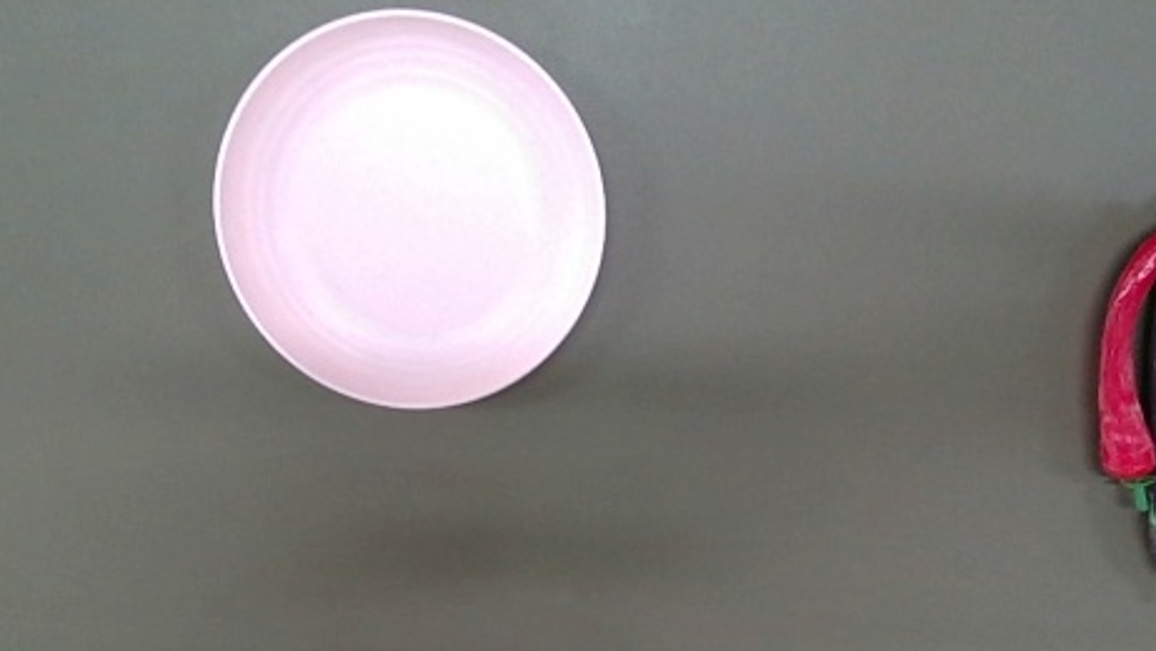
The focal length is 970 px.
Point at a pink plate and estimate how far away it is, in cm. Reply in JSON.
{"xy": [414, 191], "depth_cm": 51.1}
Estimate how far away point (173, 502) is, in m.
0.561
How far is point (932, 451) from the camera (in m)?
0.571
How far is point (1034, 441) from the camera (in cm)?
57.3
